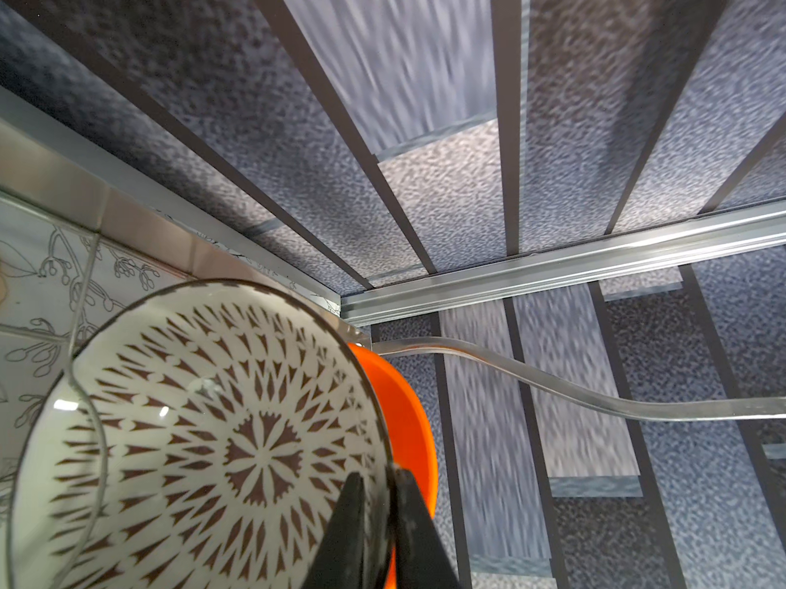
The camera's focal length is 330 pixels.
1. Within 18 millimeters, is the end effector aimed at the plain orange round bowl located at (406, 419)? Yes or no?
No.
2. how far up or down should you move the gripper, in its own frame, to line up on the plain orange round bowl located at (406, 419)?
Down by 28 millimeters.
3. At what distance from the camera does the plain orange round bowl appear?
155 millimeters.
